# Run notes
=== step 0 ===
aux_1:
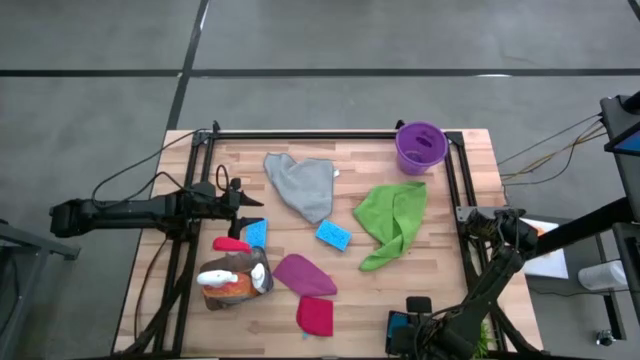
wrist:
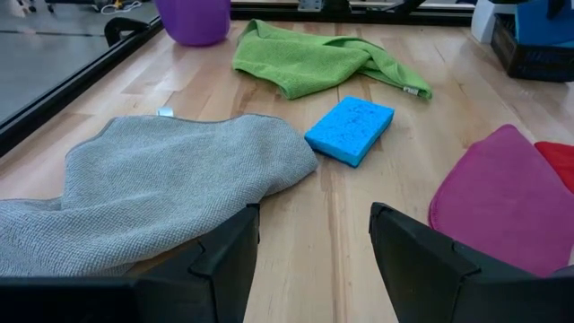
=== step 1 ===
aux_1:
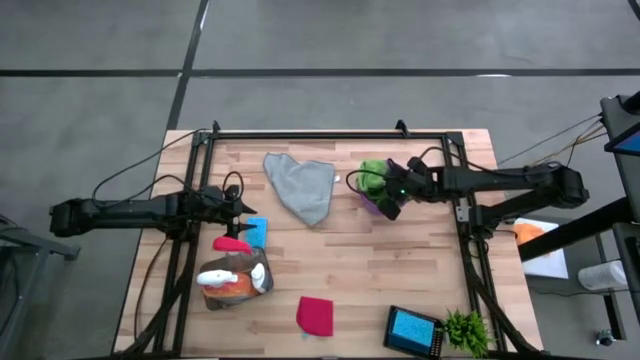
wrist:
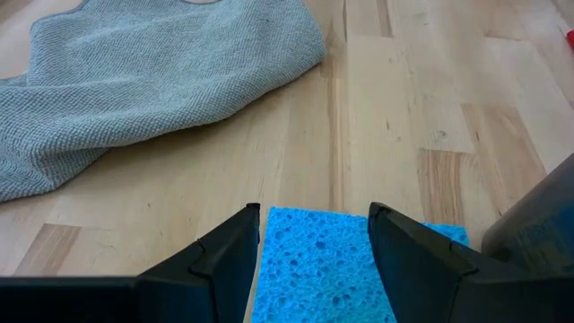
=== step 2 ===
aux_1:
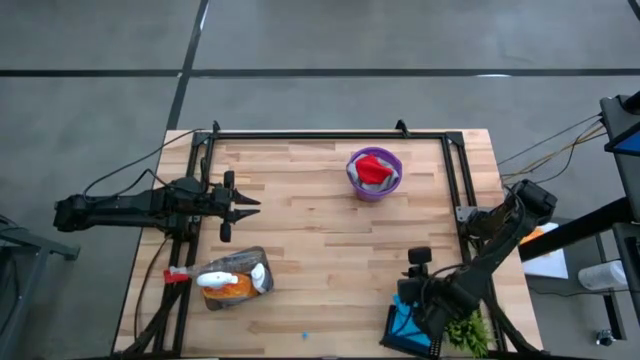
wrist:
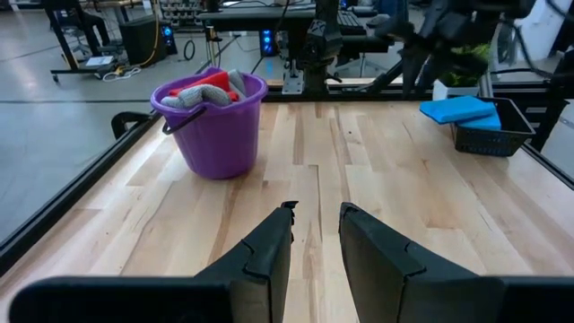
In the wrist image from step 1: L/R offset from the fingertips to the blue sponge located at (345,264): 1.7 centimetres to the right
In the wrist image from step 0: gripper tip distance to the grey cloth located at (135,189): 20.0 centimetres
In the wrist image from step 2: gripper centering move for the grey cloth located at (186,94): 13.4 centimetres to the left and 1.5 centimetres up
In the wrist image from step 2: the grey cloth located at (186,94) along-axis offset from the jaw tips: 25.7 centimetres
